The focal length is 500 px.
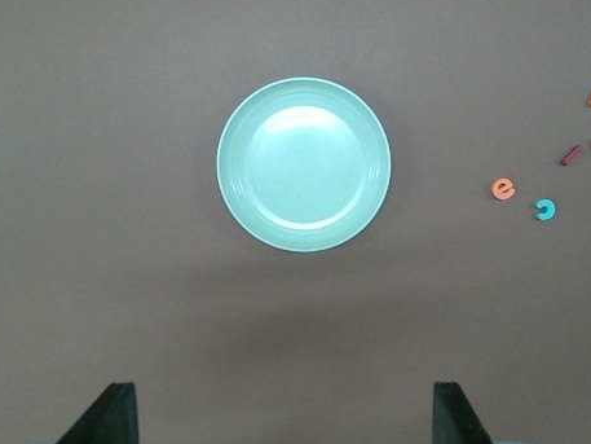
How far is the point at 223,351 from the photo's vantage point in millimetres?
631

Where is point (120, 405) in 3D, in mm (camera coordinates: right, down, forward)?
(-48, 51, 142)

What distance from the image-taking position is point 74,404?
0.64m

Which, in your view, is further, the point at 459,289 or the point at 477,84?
the point at 459,289

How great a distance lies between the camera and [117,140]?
591 millimetres

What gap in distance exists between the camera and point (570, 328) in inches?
24.42

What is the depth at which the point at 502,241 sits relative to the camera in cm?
60.4

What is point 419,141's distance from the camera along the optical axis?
1.924 feet

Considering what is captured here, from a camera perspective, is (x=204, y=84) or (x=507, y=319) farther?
(x=507, y=319)

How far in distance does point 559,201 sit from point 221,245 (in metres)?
0.41

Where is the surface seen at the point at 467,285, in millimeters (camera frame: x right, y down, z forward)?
(213, 78, 613)

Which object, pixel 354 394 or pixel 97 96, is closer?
pixel 97 96

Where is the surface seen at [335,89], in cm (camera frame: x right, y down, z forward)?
(4.5, -14.8, 55.7)

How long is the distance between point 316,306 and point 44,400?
0.36 meters

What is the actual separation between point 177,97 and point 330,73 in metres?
0.18

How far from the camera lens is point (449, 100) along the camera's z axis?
1.897 feet

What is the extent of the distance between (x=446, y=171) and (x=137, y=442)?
50.4 cm

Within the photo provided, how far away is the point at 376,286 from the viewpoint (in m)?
0.61

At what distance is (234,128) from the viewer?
568 mm

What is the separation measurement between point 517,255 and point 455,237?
0.08 m

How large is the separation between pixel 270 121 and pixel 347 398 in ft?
1.17
